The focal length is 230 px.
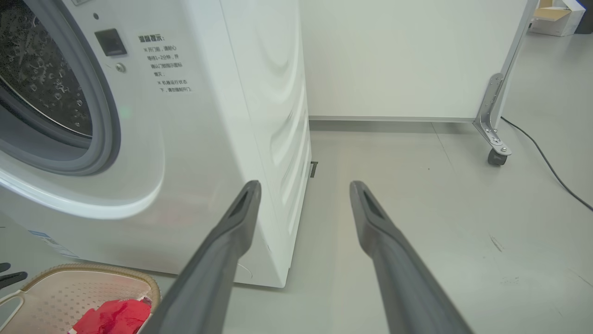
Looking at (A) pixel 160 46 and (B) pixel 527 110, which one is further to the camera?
(B) pixel 527 110

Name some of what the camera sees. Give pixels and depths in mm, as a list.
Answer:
- perforated steel drum (42, 69): 425 mm

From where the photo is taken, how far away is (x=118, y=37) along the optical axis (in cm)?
18.9

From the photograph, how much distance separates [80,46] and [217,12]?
133 mm

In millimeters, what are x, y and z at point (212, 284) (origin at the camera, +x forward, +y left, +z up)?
(62, 23, -28)

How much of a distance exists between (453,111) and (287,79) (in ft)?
2.13

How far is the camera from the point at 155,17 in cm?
15.9

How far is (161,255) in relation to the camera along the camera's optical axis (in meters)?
0.43

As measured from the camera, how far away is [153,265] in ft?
1.56

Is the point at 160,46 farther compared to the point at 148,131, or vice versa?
the point at 148,131

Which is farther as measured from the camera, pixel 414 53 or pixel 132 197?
pixel 414 53

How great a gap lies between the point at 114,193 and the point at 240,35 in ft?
1.00

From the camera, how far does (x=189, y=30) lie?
16.4 centimetres

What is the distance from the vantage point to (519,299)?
0.41 meters

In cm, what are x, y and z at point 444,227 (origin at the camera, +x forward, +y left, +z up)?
(55.0, -37.1, -11.1)

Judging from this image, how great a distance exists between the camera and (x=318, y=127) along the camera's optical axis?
970 mm

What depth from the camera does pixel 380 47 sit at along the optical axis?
0.68 m

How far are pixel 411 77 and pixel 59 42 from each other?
809mm
